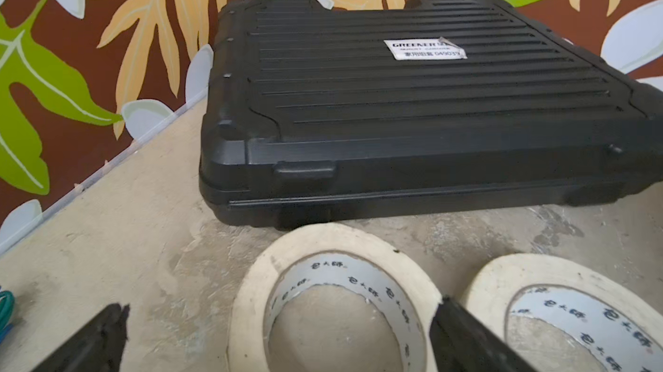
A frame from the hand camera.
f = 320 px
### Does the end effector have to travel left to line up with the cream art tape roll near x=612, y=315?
No.

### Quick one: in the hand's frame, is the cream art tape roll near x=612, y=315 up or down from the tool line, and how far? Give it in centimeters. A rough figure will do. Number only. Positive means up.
-7

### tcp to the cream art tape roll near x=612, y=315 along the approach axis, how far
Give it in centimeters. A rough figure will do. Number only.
5

